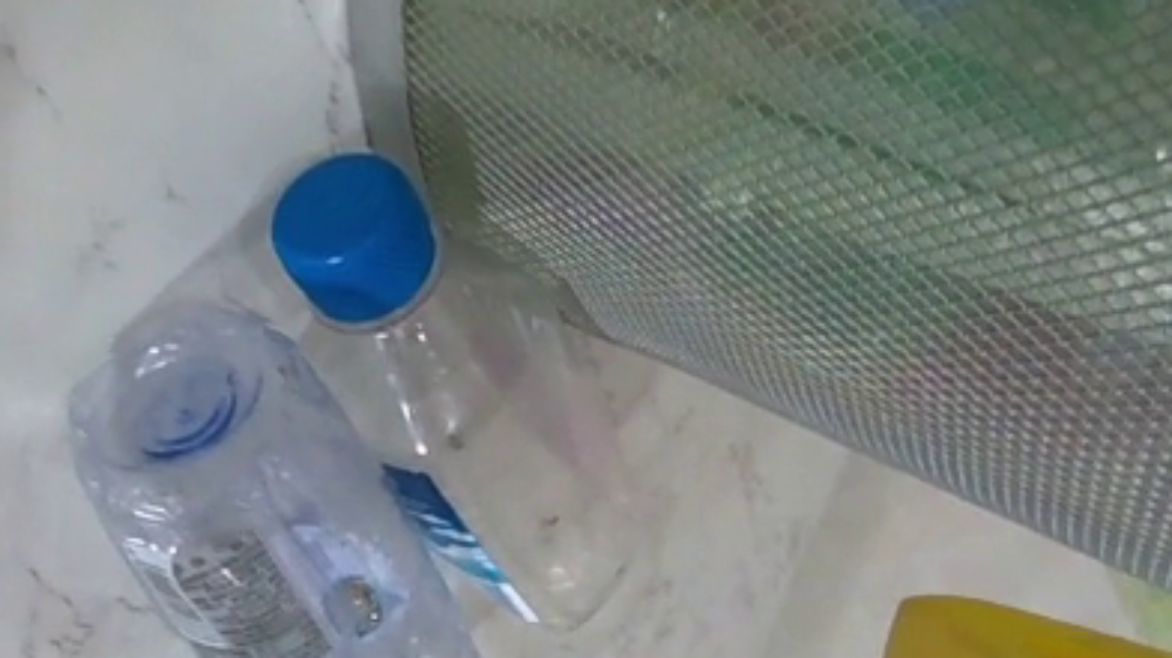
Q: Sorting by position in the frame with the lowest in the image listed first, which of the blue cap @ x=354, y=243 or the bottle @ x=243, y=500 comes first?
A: the bottle
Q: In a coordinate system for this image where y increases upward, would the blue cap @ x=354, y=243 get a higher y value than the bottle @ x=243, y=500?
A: yes
